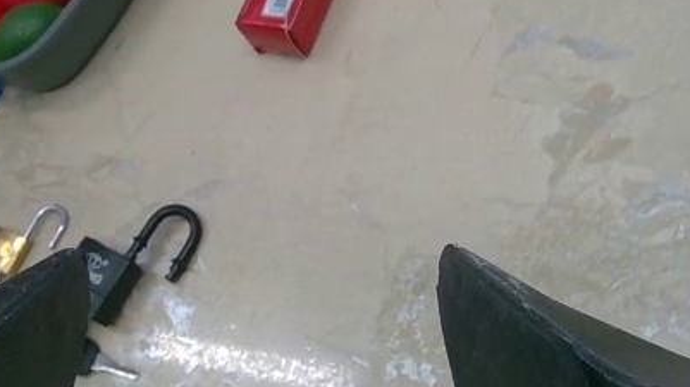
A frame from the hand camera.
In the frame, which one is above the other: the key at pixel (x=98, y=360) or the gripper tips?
The gripper tips appear above the key at pixel (x=98, y=360) in the frame.
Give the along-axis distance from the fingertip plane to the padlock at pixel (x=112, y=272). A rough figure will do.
17 centimeters ahead.
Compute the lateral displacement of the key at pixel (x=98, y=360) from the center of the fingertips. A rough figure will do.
Close to 11 centimeters to the left.
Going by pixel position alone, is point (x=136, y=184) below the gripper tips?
No.
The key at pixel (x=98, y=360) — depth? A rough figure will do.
Depth: 47 centimeters.
